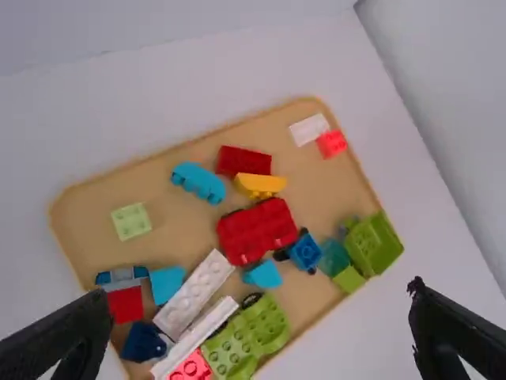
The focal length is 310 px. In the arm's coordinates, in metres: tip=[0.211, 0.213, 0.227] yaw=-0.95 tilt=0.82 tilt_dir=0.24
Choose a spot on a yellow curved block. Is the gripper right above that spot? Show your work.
Yellow curved block: at (260, 184)
Spot straight below the gripper: (174, 292)
Error right in the picture ≈ 0.089 m
Error up in the picture ≈ 0.121 m
Picture right, in the arm's axes = (cos(yaw), sin(yaw)) = (cos(-0.95), sin(-0.95)) = (0.582, -0.813)
Picture up, in the arm's axes = (-sin(yaw), cos(yaw)) = (0.813, 0.582)
Move = error right · picture right + error up · picture up = 0.089 · (0.582, -0.813) + 0.121 · (0.813, 0.582) = (0.150, -0.002) m
New position = tip + move = (0.211, 0.213) + (0.150, -0.002) = (0.361, 0.211) m
Length of the move = √(0.150² + (-0.002)²) = 0.150 m
Lined up (within 0.02 m)? 0.150 ≥ 0.02, so no
